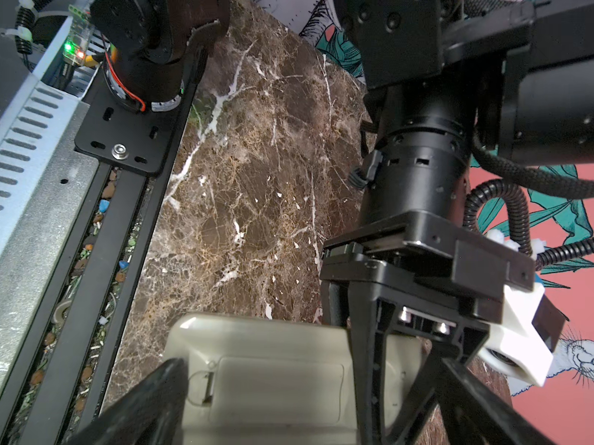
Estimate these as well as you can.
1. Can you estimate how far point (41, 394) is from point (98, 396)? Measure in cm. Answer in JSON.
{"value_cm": 3}
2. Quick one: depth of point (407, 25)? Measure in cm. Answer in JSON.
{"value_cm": 11}
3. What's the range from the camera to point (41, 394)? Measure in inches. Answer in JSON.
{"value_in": 7}
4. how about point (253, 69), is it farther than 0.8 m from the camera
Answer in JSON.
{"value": false}
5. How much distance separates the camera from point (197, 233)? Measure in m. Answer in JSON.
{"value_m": 0.28}
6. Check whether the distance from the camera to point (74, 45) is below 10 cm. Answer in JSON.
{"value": false}
